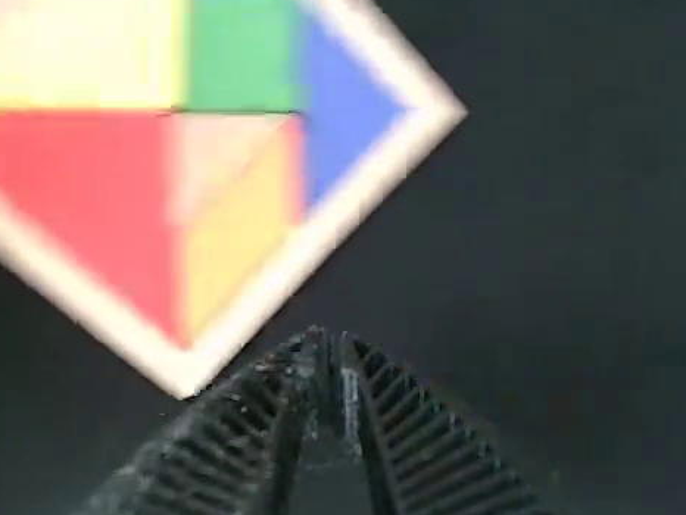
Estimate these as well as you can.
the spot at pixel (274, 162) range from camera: 213 mm
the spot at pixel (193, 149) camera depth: 205 mm
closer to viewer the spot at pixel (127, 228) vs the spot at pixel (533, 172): The spot at pixel (127, 228)
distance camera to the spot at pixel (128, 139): 202 mm
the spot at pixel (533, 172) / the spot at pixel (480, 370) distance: 73 mm
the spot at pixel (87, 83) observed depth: 200 mm
